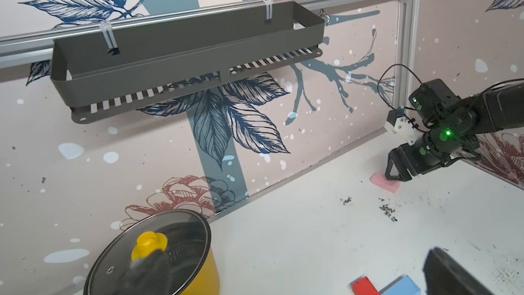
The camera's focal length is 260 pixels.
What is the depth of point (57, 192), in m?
0.467
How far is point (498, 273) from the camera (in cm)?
44.2
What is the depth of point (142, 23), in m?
0.415
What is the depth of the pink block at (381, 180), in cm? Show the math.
Actual span: about 6.7 cm
Opposite edges: (372, 176), (398, 188)
Span in the image = sqrt((398 - 372)^2 + (188 - 176)^2) = 29 px
Depth = focal length * actual span / span in the image = 260 * 6.7 / 29 = 60.1 cm
